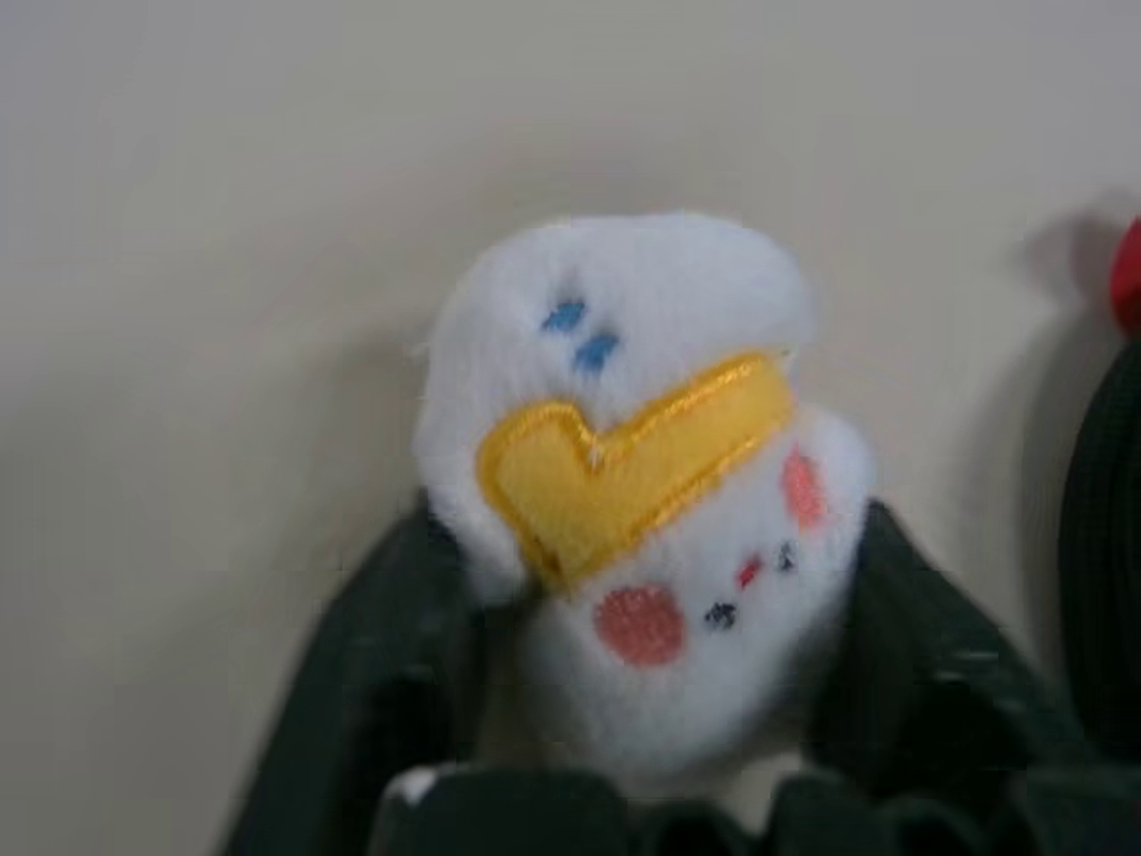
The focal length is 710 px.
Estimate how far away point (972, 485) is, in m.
0.11
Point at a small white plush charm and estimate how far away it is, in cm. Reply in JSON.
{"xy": [624, 459], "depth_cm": 7.4}
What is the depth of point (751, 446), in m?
0.08
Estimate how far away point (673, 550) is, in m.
0.07
